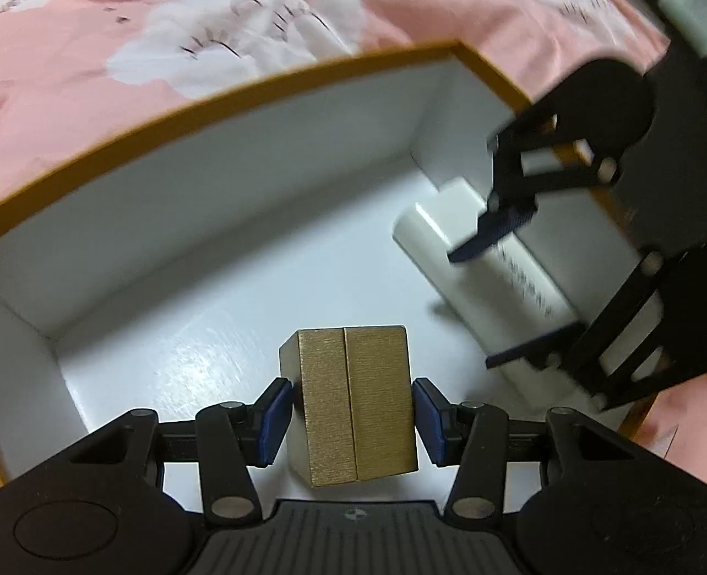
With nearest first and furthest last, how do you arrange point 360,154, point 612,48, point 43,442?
point 43,442 < point 360,154 < point 612,48

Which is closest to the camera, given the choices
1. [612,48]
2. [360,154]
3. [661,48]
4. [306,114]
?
[306,114]

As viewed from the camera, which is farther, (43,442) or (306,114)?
(306,114)

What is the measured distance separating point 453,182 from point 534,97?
151 mm

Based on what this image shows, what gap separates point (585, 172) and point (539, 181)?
0.03m

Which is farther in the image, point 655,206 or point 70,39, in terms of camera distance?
point 70,39

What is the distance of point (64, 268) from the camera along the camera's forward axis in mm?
163

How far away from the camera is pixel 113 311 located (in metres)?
0.21

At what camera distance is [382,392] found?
14.3 cm

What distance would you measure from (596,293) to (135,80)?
0.36 m

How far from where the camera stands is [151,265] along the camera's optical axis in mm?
217

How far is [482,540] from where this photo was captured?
0.169 feet

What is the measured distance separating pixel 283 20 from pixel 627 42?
510mm

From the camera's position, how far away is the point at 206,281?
0.775ft

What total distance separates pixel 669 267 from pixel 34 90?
0.44m

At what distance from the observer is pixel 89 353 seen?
0.20 metres

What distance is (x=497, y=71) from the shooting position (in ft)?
0.70

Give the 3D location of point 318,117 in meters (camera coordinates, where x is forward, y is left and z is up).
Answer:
(0.206, 0.019, 0.091)

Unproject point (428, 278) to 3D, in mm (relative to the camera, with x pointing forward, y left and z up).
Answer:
(272, -50, 6)

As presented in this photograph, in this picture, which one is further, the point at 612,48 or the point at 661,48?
the point at 661,48

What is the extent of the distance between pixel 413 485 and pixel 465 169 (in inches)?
8.27

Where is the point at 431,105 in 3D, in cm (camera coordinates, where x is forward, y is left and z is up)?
(26.6, -5.5, 12.8)

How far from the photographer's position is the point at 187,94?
0.26 m
